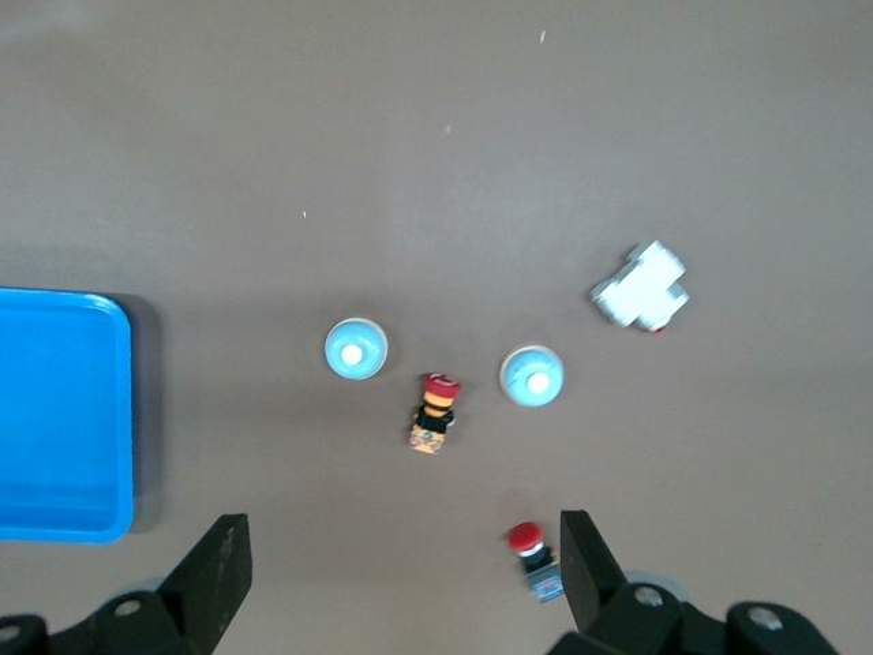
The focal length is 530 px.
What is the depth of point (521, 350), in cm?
55.1
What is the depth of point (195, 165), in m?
0.528
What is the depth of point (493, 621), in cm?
59.8
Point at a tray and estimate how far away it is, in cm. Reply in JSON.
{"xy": [64, 341], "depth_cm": 54.8}
